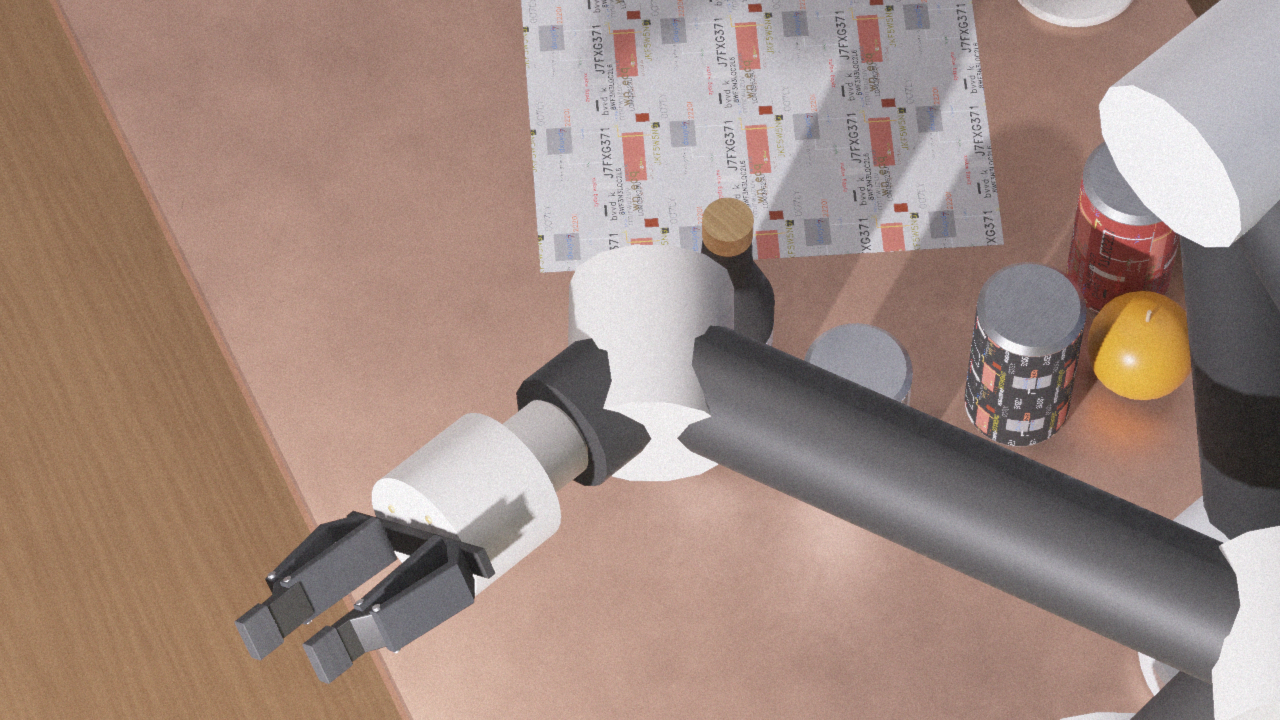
The real-world distance between the surface at [901, 291] and the surface at [900, 157] is approximately 0.10 metres.
The real-world distance between the surface at [975, 93] and the can seen at [1024, 353] is approximately 0.29 metres.
The real-world distance between the surface at [922, 167] and the surface at [573, 151] is approximately 0.23 metres.
The real-world distance between the surface at [1169, 303] and the surface at [510, 382] is approximately 0.41 metres.
The surface at [901, 291] is at a depth of 2.81 metres.
In camera coordinates, the can seen at [1024, 353] has a depth of 2.65 metres.
The surface at [975, 93] lies at roughly 2.88 metres from the camera.
